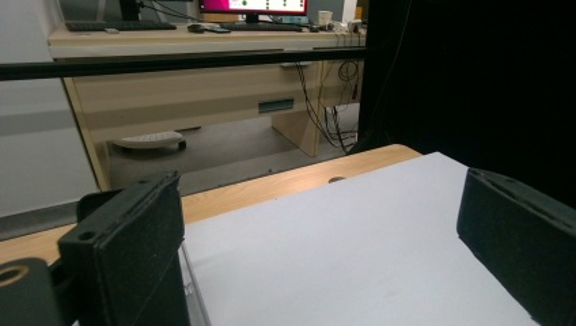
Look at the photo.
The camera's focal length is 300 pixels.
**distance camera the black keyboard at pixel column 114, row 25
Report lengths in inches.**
The black keyboard at pixel column 114, row 25 appears at a camera distance of 52 in.

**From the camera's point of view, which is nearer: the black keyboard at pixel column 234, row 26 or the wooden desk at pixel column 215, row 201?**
Of the black keyboard at pixel column 234, row 26 and the wooden desk at pixel column 215, row 201, the lower depth value goes to the wooden desk.

